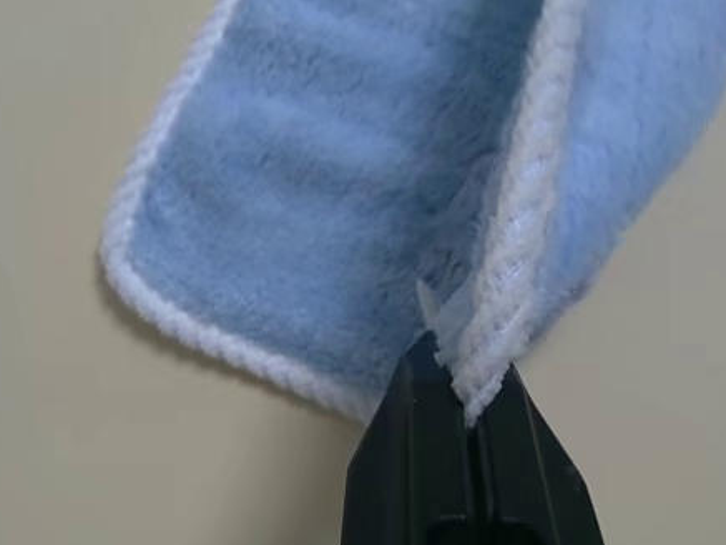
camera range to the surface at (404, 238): 7.3 in.
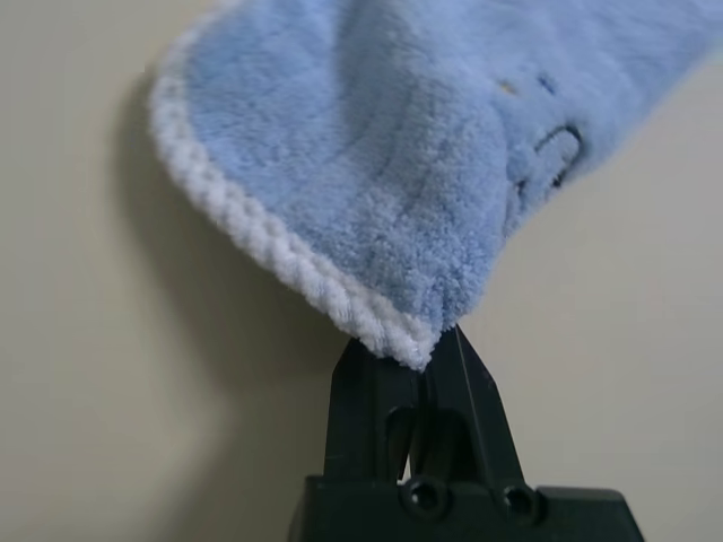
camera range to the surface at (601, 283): 5.9 in.
